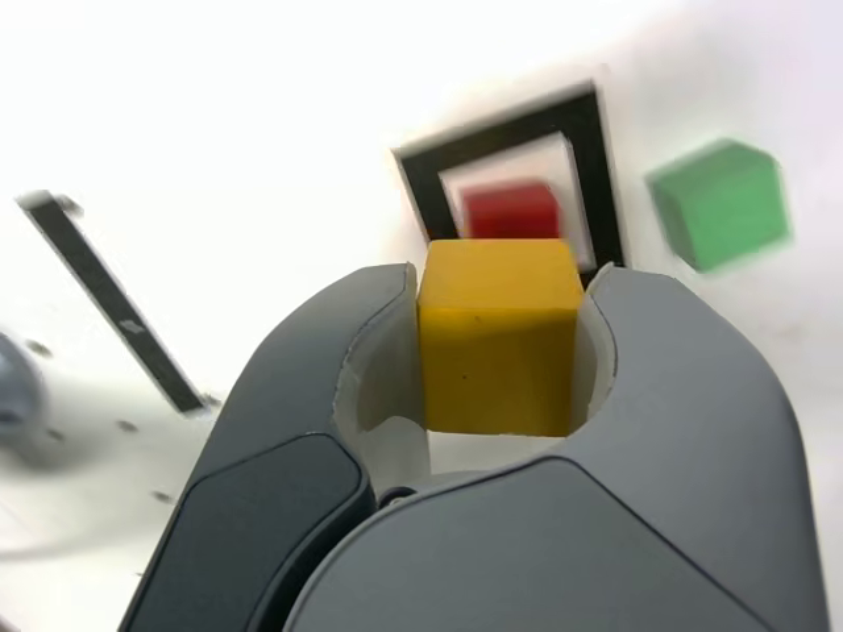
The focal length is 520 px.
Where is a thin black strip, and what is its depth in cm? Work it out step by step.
Pixel: (59, 231)
Edge pixels: (32, 195), (194, 409)
Apparent span = sqrt((194 - 32)**2 + (409 - 195)**2) = 268 px
Actual span ~ 14.8 cm
Distance = focal length * actual span / apparent span = 520 * 14.8 / 268 = 28.7 cm
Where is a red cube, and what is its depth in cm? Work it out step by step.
Pixel: (507, 210)
Edge pixels: (464, 209), (559, 209)
Apparent span = 559 - 464 = 95 px
Actual span ~ 4.5 cm
Distance = focal length * actual span / apparent span = 520 * 4.5 / 95 = 24.6 cm
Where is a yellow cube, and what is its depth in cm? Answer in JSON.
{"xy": [481, 385], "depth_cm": 11.8}
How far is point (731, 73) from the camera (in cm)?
22.6
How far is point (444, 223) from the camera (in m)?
0.263
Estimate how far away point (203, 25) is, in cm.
22.1
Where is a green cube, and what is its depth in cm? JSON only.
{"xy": [718, 200], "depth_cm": 21.6}
